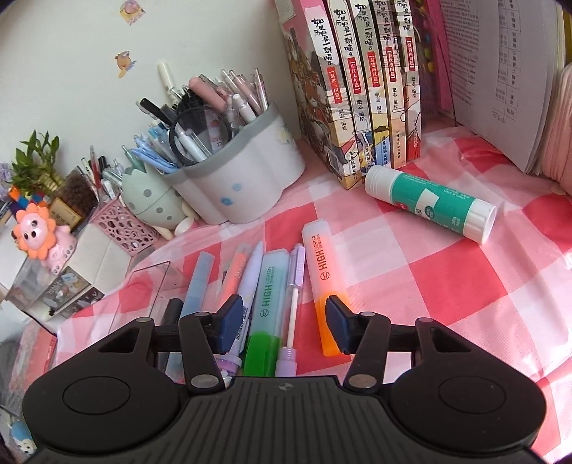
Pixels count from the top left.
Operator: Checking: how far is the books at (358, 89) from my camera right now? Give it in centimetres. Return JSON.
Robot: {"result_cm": 19.1}
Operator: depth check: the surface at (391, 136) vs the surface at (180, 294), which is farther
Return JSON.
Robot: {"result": "surface at (180, 294)"}
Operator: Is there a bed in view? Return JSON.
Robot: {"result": false}
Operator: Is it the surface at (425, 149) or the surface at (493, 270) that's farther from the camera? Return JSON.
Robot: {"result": "surface at (425, 149)"}
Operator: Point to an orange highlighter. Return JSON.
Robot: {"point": [324, 271]}
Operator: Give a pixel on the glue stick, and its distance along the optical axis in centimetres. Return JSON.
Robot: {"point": [429, 203], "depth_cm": 17.5}
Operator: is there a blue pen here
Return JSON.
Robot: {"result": true}
